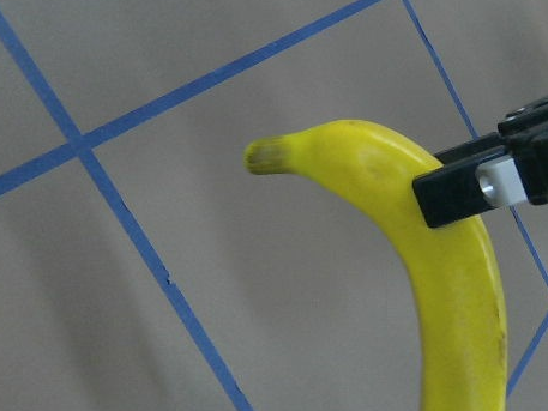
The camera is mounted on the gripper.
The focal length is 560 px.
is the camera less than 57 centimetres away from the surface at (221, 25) Yes.
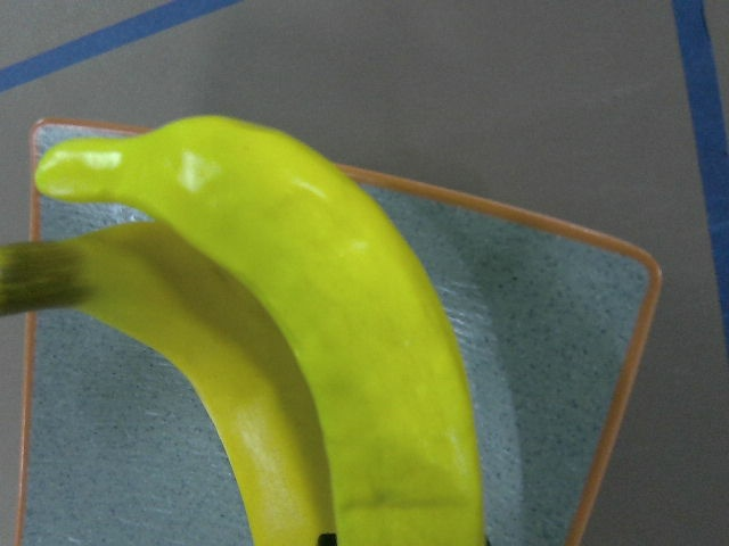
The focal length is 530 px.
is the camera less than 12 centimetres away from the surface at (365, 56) No.
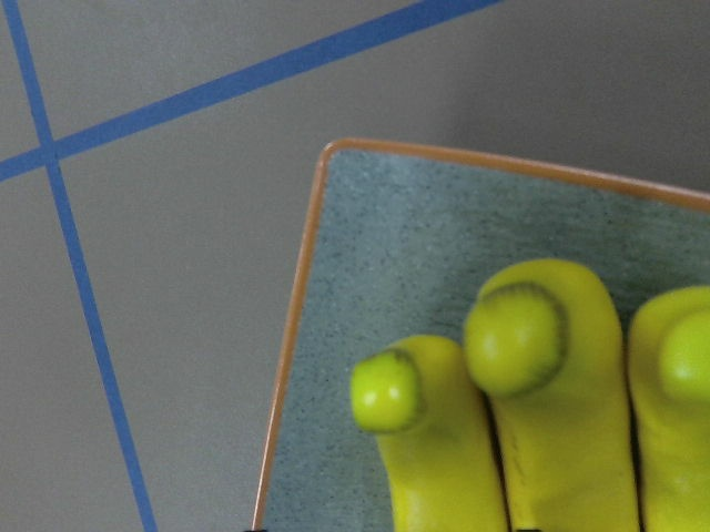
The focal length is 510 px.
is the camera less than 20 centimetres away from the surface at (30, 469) No.
